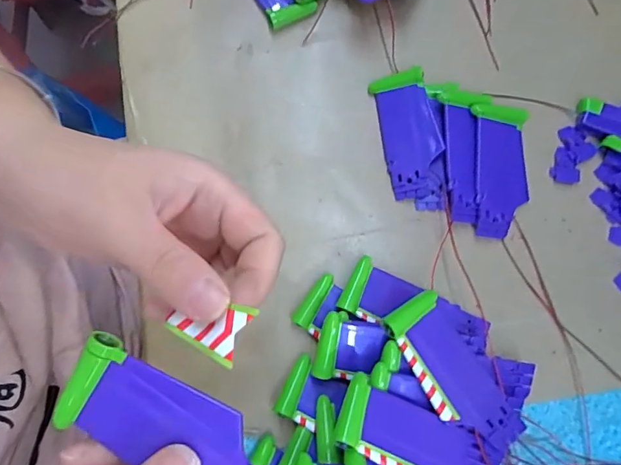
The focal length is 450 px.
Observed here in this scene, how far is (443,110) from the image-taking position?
308 millimetres

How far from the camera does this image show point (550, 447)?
262 millimetres

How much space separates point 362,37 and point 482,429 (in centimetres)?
27.2

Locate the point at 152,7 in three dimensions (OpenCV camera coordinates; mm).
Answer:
(-123, -174, 349)

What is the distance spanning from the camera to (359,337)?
25.8cm

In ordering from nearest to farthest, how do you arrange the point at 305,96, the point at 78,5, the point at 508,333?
the point at 508,333
the point at 305,96
the point at 78,5

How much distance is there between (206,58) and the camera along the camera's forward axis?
34.0 cm

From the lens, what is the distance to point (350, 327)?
0.850ft

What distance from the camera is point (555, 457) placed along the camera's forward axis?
260mm

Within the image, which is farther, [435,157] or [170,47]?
[170,47]

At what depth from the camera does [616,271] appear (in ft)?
0.95

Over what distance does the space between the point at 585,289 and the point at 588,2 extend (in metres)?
0.21

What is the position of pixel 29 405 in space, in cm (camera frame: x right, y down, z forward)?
(-16.3, 10.0, 25.7)

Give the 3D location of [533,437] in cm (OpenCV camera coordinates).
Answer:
(13.0, 11.9, 26.3)

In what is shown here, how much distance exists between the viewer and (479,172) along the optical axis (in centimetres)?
29.6

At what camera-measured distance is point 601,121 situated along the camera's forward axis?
1.003ft

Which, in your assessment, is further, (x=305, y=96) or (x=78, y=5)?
(x=78, y=5)

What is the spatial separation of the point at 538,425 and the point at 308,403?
0.14 m

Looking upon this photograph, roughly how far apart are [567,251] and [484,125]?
0.10 m

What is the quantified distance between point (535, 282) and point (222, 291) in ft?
0.70

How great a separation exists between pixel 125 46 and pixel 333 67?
0.525ft

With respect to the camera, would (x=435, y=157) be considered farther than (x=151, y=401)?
Yes

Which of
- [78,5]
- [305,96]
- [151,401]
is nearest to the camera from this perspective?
[151,401]
